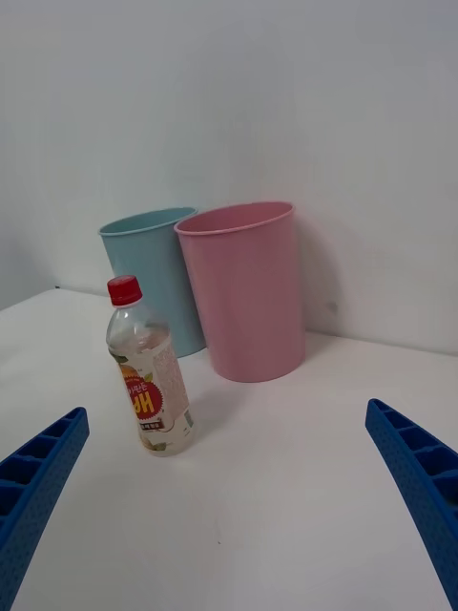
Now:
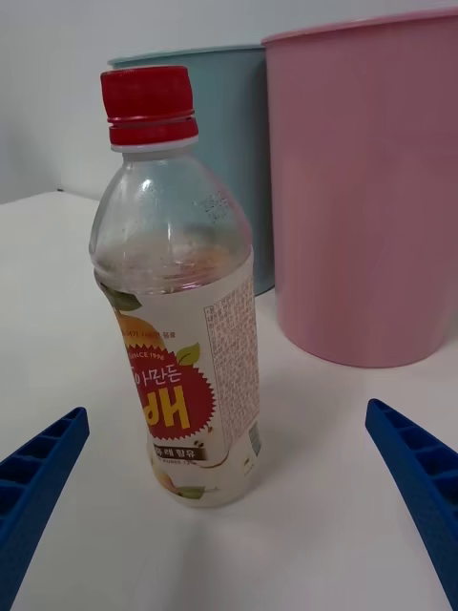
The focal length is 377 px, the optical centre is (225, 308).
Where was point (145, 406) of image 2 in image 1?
[134, 404]
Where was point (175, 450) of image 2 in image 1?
[149, 424]
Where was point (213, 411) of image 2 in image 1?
[162, 401]
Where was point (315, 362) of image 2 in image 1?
[229, 383]
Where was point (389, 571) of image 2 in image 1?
[248, 464]
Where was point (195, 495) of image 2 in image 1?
[162, 448]
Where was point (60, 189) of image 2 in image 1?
[57, 286]
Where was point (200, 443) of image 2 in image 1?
[160, 418]
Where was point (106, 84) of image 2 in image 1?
[109, 288]
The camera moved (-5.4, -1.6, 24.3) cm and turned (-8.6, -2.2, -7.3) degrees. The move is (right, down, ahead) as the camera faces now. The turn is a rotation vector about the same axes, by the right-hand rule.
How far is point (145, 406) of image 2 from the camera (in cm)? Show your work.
In image 1: (134, 404)
Lens distortion: small
With the camera's turn undone = (134, 404) rotated by (8.6, 2.2, 7.3) degrees = (144, 334)
Parallax in y = 334 − 406 = -72 px
Pixels from centre = 334 − 308 = 26 px
Depth = (focal length × move down − pixels from centre × move ahead) / parallax = (377 × (-1.6) − 26 × 24.3) / (-72) = (-603.2 − 631.8) / (-72) = -1235 / (-72) = 17.2 cm
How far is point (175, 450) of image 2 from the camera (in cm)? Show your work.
In image 1: (149, 424)
Lens distortion: small
With the camera's turn undone = (149, 424) rotated by (8.6, 2.2, 7.3) degrees = (156, 355)
Parallax in y = 355 − 450 = -95 px
Pixels from centre = 355 − 308 = 47 px
Depth = (focal length × move down − pixels from centre × move ahead) / parallax = (377 × (-1.6) − 47 × 24.3) / (-95) = (-603.2 − 1142.1) / (-95) = -1745.3 / (-95) = 18.4 cm
